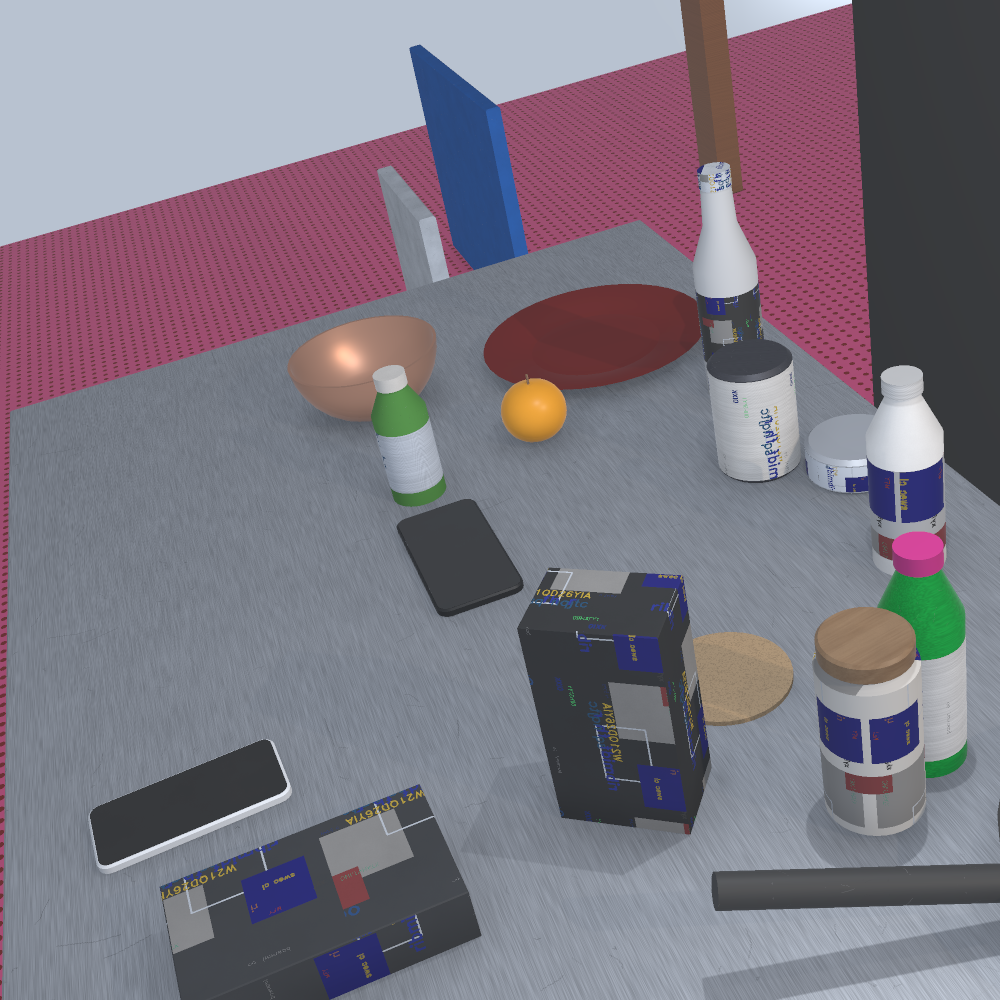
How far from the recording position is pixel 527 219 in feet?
14.68

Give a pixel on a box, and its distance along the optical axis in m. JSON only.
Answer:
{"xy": [321, 908], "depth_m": 0.860}

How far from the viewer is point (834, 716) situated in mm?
831

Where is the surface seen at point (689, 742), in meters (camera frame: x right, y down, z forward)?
(0.123, 0.157, 0.896)

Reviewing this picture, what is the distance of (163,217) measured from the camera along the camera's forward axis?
17.070 ft

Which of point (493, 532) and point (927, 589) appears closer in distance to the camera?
point (927, 589)

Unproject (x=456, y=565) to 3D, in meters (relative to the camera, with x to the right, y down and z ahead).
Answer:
(-0.038, 0.057, 1.205)

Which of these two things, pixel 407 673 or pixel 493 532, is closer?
pixel 407 673

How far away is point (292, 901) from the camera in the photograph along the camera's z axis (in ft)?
2.85

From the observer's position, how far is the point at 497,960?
853 mm

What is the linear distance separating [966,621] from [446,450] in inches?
22.01

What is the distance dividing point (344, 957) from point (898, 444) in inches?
21.11

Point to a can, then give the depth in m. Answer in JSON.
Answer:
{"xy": [754, 410], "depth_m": 1.193}

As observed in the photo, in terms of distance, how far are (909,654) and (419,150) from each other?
15.532ft

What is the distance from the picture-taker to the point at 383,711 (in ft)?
3.52

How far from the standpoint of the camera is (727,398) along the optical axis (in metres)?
1.20

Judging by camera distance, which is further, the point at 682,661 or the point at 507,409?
the point at 507,409

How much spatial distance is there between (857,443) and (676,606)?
0.41 metres

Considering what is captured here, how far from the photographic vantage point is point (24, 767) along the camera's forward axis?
1099 mm
